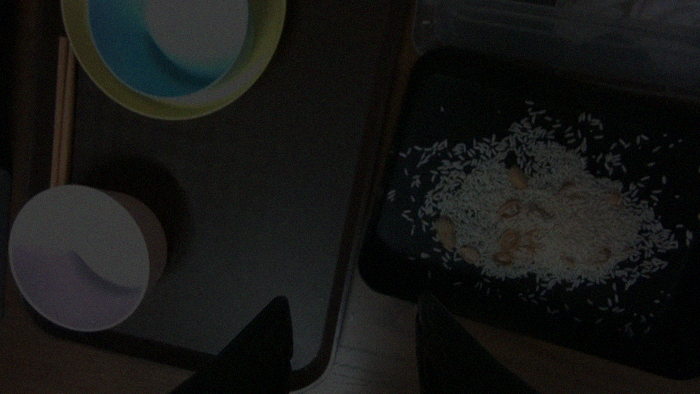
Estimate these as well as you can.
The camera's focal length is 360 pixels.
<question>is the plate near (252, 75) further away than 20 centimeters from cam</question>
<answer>Yes</answer>
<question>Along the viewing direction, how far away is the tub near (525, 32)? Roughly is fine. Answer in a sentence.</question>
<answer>From the viewpoint of this photo, the tub near (525, 32) is 27 centimeters away.</answer>
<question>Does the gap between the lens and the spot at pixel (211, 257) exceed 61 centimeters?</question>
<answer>No</answer>
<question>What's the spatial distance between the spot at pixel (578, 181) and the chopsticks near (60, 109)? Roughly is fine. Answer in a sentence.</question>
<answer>The direct distance between the spot at pixel (578, 181) and the chopsticks near (60, 109) works out to 44 centimeters.</answer>
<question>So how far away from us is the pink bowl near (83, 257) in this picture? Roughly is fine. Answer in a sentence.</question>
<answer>The camera is separated from the pink bowl near (83, 257) by 33 centimeters.</answer>
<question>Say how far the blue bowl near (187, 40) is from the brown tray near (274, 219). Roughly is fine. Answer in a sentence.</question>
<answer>The blue bowl near (187, 40) and the brown tray near (274, 219) sit about 17 centimeters from each other.</answer>
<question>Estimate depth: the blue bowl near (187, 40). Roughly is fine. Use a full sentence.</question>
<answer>The camera's distance to the blue bowl near (187, 40) comes out to 30 centimeters.</answer>
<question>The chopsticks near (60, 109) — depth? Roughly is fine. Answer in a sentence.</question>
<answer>Seen from the camera, the chopsticks near (60, 109) lie at a depth of 31 centimeters.</answer>
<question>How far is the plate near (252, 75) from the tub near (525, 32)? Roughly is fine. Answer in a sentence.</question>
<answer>The estimated distance from the tub near (525, 32) to the plate near (252, 75) is 22 centimeters.</answer>
